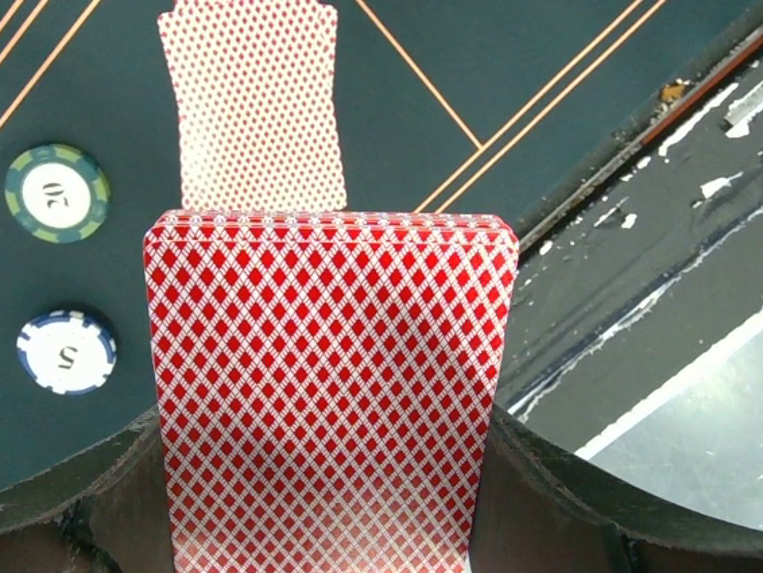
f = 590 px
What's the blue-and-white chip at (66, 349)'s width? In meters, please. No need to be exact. 0.04 meters.
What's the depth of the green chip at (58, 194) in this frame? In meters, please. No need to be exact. 0.24 meters.
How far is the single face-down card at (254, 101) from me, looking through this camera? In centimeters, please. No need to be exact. 24 centimeters.
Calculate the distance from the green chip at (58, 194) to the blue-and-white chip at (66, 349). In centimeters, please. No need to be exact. 7 centimeters.
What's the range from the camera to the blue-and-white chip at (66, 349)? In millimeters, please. 264 millimeters.
